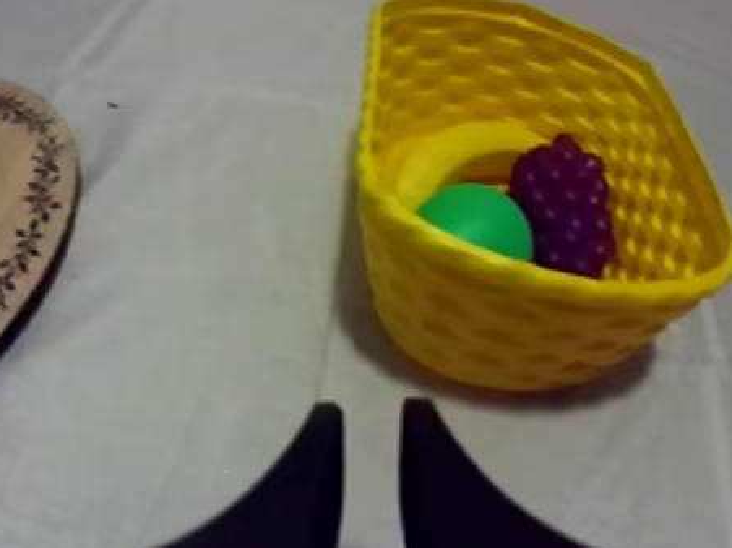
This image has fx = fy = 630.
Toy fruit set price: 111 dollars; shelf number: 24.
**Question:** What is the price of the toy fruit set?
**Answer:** The toy fruit set costs 111 dollars.

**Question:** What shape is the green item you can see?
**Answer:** The green item is round, like a ball.

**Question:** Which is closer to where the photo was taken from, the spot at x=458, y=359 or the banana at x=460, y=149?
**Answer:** The spot at x=458, y=359

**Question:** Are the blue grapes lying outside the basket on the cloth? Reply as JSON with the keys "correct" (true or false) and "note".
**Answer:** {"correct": false, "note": "The grapes are purple and they are inside the basket."}

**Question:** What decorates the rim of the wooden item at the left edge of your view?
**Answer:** Its rim has a dark pattern of leaves and vines.

